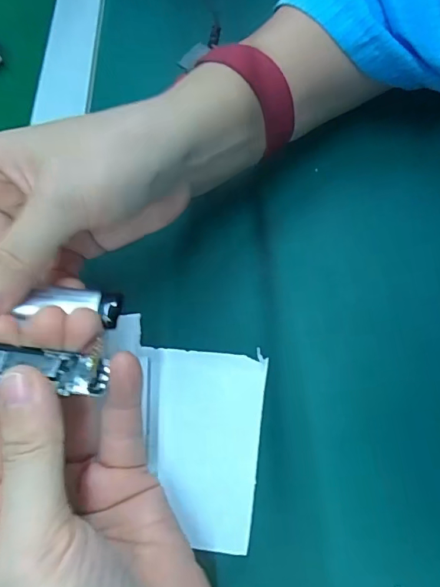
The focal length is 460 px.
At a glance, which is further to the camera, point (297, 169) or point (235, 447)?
point (297, 169)

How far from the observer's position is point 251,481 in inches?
8.03

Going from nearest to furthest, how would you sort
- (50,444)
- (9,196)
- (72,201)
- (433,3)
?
(50,444) → (72,201) → (9,196) → (433,3)

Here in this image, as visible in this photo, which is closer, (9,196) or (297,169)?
(9,196)

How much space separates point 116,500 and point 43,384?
5.6 centimetres

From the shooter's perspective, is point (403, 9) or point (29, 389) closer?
point (29, 389)

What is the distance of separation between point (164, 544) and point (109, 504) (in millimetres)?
25

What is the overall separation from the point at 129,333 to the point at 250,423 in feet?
0.246

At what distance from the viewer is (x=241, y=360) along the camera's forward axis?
22.5cm

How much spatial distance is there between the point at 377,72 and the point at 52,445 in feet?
0.753

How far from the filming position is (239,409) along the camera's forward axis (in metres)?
0.219

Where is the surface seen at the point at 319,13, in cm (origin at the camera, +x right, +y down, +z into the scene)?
(5.0, -13.9, 21.6)

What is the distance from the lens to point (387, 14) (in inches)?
8.69

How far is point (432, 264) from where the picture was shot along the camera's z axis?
0.847ft

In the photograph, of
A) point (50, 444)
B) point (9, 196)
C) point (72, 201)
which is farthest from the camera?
point (9, 196)

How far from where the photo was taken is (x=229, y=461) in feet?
0.690

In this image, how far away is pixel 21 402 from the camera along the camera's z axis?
14.9 cm

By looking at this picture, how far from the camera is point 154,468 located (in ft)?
0.703

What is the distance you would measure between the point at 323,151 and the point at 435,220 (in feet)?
0.253

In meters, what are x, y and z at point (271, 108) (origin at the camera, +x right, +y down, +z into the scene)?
(0.026, -0.094, 0.224)

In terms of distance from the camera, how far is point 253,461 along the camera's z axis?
208 millimetres

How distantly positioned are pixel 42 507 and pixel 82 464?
4.3 centimetres

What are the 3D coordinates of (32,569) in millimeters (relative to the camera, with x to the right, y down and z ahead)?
(-49, 72, 131)
